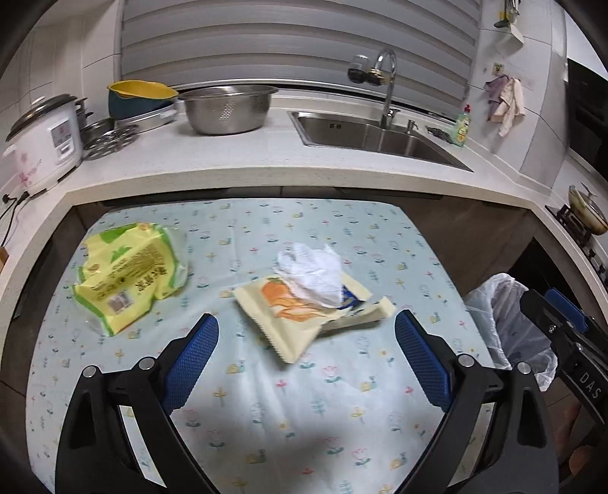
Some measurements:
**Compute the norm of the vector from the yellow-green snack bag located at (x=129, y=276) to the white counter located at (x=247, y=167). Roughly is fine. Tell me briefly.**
26 cm

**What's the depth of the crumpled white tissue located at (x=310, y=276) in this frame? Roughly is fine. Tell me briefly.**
Roughly 25 cm.

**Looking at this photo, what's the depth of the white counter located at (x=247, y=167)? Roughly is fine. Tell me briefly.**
Somewhere near 39 cm.

